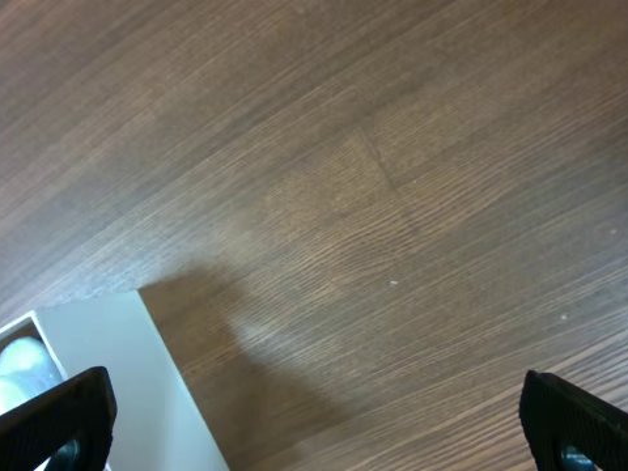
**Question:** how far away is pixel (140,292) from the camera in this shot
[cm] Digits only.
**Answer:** 36.6

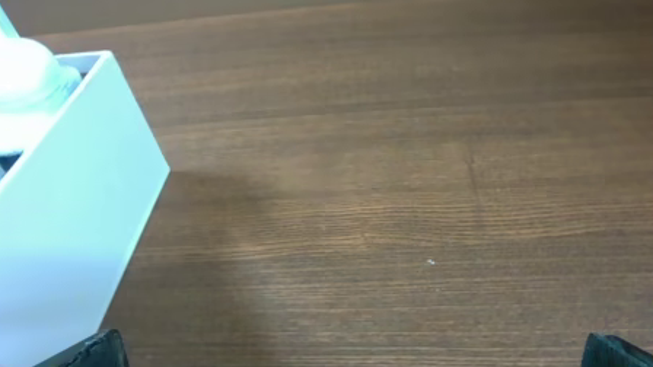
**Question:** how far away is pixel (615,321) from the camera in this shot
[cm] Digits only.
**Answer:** 23.4

